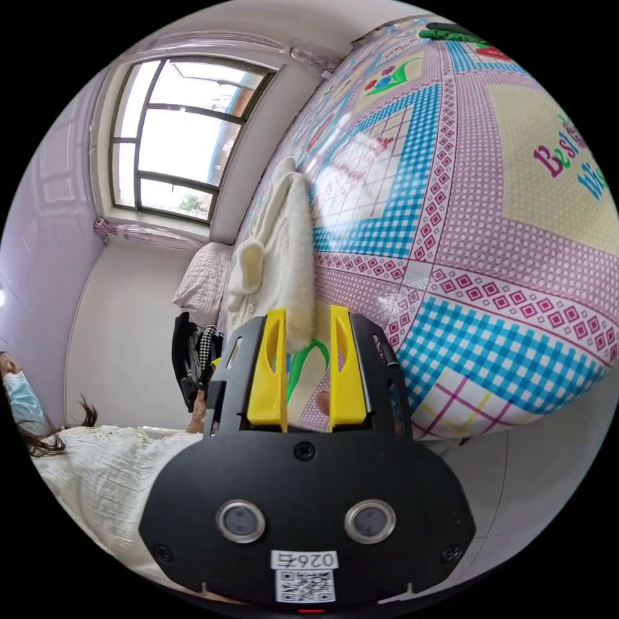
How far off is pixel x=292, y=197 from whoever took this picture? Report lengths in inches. 12.3 in
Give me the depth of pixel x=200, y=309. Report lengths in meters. 1.941 m
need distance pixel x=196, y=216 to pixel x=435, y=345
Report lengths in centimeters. 300.1 cm
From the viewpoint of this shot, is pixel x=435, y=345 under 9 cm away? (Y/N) N
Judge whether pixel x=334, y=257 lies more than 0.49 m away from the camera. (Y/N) N
